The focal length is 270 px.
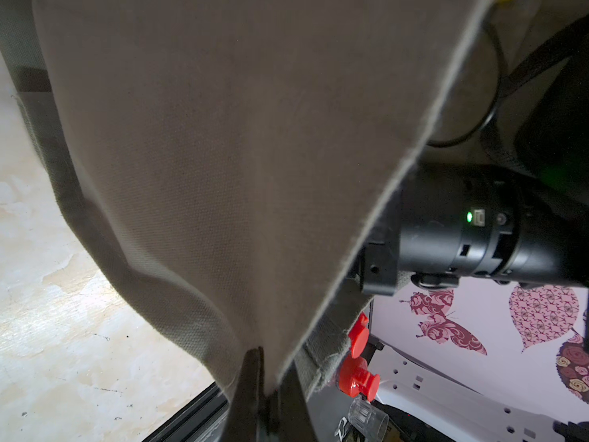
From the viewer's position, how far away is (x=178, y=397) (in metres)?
0.33

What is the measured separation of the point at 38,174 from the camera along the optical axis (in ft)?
0.59

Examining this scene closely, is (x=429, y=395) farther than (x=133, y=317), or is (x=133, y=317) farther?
(x=429, y=395)

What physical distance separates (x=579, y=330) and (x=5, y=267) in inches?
33.05

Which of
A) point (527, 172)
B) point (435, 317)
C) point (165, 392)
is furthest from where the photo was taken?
point (435, 317)

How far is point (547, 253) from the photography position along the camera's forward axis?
137 mm

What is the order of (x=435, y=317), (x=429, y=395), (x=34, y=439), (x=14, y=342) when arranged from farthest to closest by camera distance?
(x=435, y=317) → (x=429, y=395) → (x=34, y=439) → (x=14, y=342)

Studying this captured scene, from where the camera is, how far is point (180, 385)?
13.08 inches

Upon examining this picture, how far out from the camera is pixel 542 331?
59.3cm

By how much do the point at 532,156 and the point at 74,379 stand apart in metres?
0.37

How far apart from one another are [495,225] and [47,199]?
0.958ft

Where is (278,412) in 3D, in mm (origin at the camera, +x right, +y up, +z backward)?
(-4, -44, -66)

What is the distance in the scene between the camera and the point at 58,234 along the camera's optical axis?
7.82 inches

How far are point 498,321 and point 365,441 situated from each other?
0.58 meters

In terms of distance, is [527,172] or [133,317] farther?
[133,317]

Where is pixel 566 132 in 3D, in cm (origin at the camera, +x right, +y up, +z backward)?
(10.3, 3.2, -11.5)

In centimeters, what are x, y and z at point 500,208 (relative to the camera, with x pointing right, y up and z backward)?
(9.5, 0.6, -13.8)

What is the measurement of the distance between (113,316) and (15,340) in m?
0.07

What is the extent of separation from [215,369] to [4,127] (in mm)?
210

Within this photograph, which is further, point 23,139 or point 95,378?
point 95,378

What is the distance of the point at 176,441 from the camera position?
345 mm

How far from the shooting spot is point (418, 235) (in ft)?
0.45

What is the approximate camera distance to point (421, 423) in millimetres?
377
